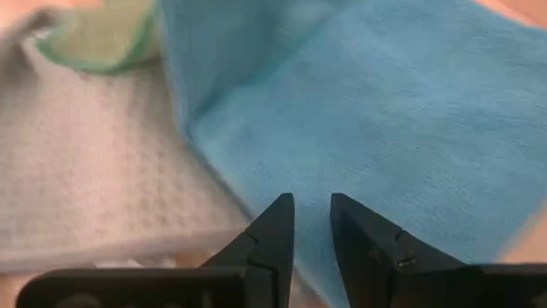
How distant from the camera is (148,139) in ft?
0.473

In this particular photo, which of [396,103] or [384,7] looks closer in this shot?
[396,103]

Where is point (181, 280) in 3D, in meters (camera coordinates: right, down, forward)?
(-0.011, 0.015, 0.035)

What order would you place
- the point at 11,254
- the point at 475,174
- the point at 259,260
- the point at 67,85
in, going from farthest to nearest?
1. the point at 67,85
2. the point at 11,254
3. the point at 475,174
4. the point at 259,260

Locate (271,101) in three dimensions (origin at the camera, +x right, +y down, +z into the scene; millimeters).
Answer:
(-1, -26, 150)

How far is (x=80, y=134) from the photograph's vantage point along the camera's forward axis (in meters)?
0.161

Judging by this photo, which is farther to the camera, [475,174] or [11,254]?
[11,254]

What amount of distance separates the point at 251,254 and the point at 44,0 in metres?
0.282

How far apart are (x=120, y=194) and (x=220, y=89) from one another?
0.067m

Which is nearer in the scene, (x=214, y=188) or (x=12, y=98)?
(x=214, y=188)

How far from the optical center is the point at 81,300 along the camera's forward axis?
0.037 metres

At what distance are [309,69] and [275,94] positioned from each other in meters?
0.023

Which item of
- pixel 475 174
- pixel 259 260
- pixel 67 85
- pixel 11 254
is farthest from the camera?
pixel 67 85

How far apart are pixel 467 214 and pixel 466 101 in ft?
0.171

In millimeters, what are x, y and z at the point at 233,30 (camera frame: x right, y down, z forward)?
(-19, -58, 142)

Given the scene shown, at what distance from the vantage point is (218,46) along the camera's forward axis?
139mm

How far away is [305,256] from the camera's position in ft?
0.394

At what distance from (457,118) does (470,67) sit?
31 mm

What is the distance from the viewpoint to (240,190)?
134 millimetres

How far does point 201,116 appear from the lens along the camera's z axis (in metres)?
0.145

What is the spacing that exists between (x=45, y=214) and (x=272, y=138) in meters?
0.120

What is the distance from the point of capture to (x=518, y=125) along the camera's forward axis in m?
0.127

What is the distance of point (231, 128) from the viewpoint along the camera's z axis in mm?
144
